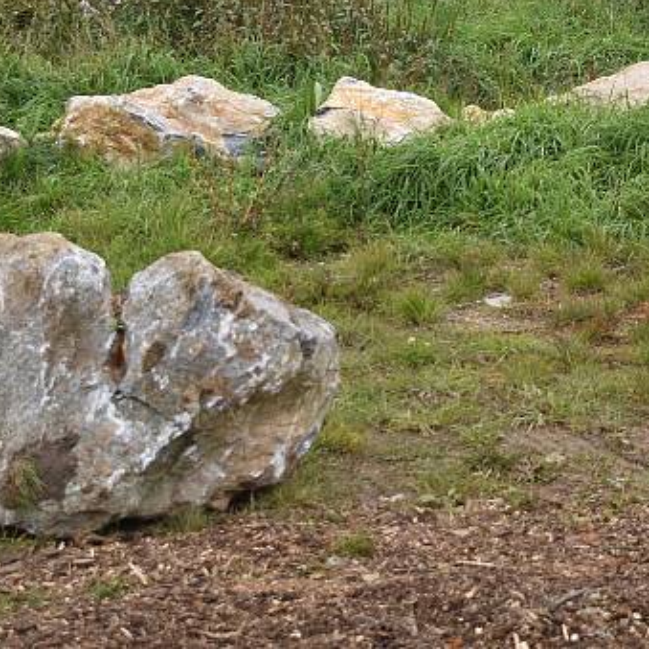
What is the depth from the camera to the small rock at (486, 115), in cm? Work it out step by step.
Opposite edges: (460, 110), (513, 115)
Real span across the view: about 27.2 cm
Span in pixels = sqrt((513 - 460)^2 + (115 - 110)^2) = 53 px
Focal length: about 1610 px
Depth = focal length * real span / span in pixels = 1610 * 27.2 / 53 = 826.3 cm
